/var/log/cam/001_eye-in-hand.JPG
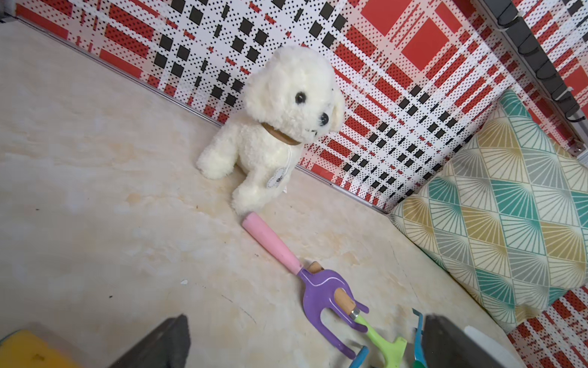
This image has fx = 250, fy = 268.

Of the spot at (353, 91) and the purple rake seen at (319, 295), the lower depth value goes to the purple rake seen at (319, 295).
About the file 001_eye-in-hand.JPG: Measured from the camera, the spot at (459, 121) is sixty-two centimetres away.
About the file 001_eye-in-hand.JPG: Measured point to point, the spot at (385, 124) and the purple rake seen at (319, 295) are forty-four centimetres apart.
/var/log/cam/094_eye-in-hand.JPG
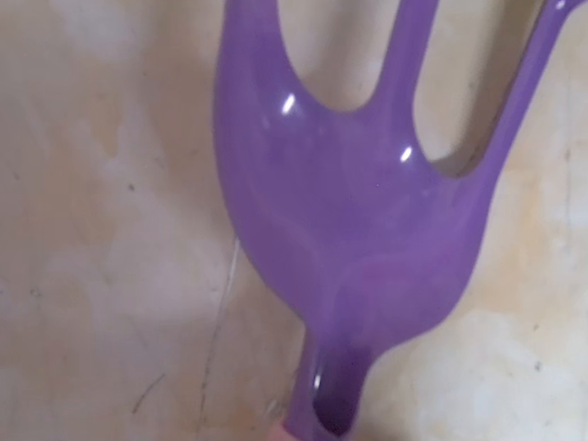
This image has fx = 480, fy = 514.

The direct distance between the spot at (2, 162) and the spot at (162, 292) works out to five centimetres.
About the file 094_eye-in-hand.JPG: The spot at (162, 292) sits eleven centimetres from the camera.
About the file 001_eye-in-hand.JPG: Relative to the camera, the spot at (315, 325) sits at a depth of thirty-one centimetres.
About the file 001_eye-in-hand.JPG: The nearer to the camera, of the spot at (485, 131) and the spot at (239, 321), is the spot at (239, 321).
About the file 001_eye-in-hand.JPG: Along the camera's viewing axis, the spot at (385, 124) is sixty-one centimetres out.
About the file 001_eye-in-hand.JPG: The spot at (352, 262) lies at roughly forty-six centimetres from the camera.
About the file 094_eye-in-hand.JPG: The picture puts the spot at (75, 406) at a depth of eleven centimetres.
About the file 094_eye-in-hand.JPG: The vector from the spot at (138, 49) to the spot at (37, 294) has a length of six centimetres.
